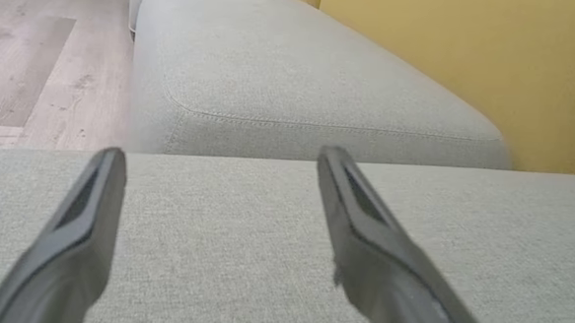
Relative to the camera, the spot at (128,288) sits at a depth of 25.2 cm.
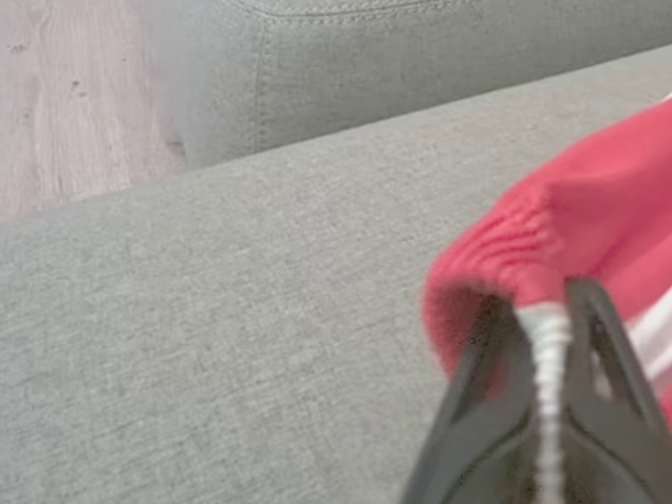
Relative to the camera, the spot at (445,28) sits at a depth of 48.7 cm.
